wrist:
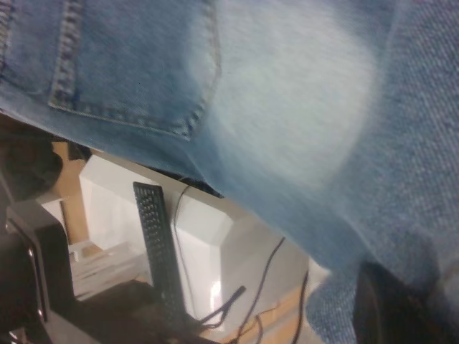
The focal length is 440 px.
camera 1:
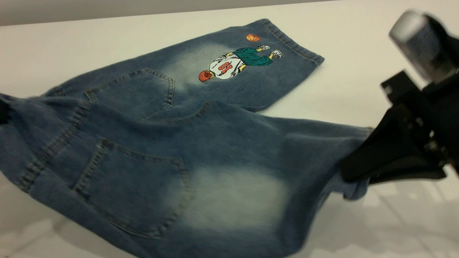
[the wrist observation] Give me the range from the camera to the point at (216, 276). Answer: roughly 101.1 cm
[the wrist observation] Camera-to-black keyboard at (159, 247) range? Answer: roughly 111.4 cm
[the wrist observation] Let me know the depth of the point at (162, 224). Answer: roughly 109.1 cm
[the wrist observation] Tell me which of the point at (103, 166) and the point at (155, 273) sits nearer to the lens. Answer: the point at (155, 273)
